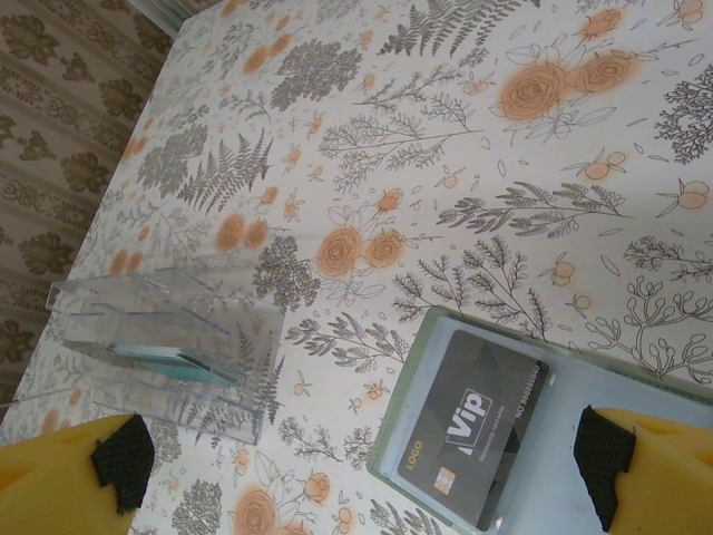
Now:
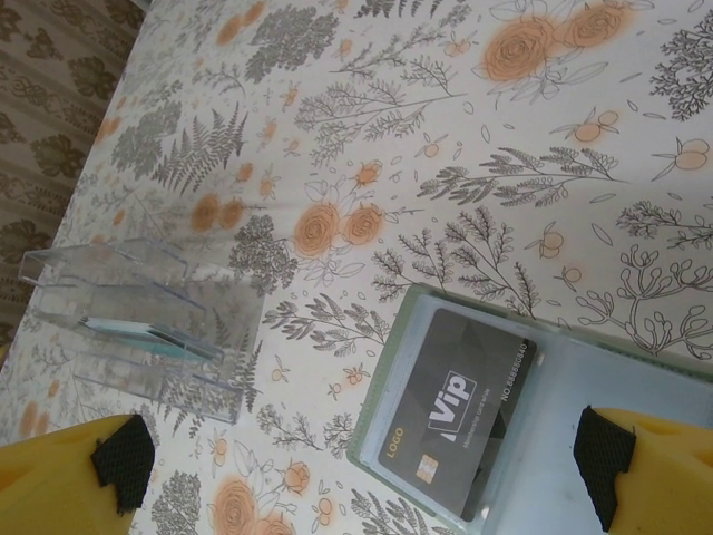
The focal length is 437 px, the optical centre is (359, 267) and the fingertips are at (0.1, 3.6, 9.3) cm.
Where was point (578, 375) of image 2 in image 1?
[588, 395]
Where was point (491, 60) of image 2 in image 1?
[507, 100]
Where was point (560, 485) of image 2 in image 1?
[570, 497]
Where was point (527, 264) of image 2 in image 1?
[540, 291]
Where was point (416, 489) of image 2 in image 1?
[433, 500]
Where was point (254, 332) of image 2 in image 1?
[277, 347]
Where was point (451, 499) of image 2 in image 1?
[468, 510]
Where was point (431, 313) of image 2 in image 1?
[450, 334]
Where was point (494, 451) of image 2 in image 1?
[508, 465]
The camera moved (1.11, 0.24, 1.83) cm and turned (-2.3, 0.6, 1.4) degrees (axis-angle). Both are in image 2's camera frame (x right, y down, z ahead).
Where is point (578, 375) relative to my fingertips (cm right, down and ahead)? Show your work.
Same point in image 1: (588, 395)
Lens distortion: small
Corrected for the turn = (588, 395) rotated by (2.3, -0.6, -1.4) degrees = (583, 370)
Parallax in x = 583 - 578 = 5 px, too small to triangulate
Depth ≈ 18.4 cm
Right of the camera = (x - centre x) × depth / focal length = (578 - 359) × 18.4 / 437 = 9.2 cm
Down from the camera = (y - centre y) × depth / focal length = (375 - 267) × 18.4 / 437 = 4.5 cm
From the fingertips = (right, down, depth) - fingertips = (9.2, 4.5, 18.4) - (0.1, 3.6, 9.3) = (9.1, 0.9, 9.1) cm
Between the fingers? no
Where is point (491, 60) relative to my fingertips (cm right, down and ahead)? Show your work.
Same point in image 1: (507, 100)
Lens distortion: small
Corrected for the turn = (507, 100) rotated by (2.3, -0.6, -1.4) degrees = (500, 77)
Parallax in y = 77 - 60 = 17 px
Pixels from centre = 77 - 267 = -190 px
Depth = (focal length × move down - pixels from centre × move ahead) / parallax = (437 × 0.24 - (-190) × 1.83) / 17 = (104.88 - (-347.7)) / 17 = 452.58 / 17 = 26.6 cm
Right of the camera = (x - centre x) × depth / focal length = (491 - 359) × 26.6 / 437 = 8.0 cm
Down from the camera = (y - centre y) × depth / focal length = (60 - 267) × 26.6 / 437 = -12.6 cm
From the fingertips = (right, down, depth) - fingertips = (8.0, -12.6, 26.6) - (0.1, 3.6, 9.3) = (7.9, -16.2, 17.3) cm
Between the fingers? no
